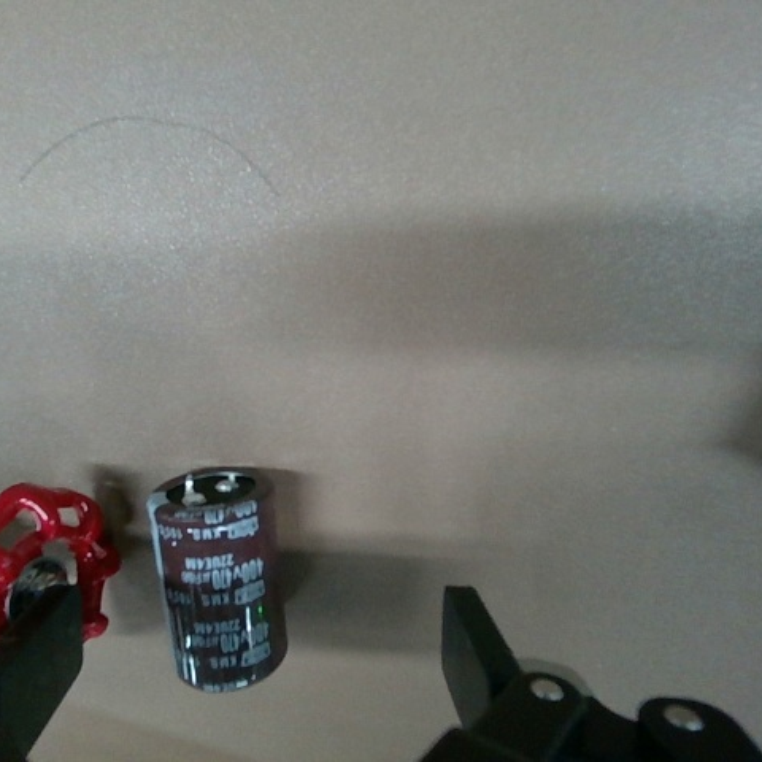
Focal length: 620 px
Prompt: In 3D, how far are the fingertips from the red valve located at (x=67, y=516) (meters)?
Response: 0.058 m.

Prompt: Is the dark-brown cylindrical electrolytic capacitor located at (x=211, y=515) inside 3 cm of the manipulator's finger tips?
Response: No.

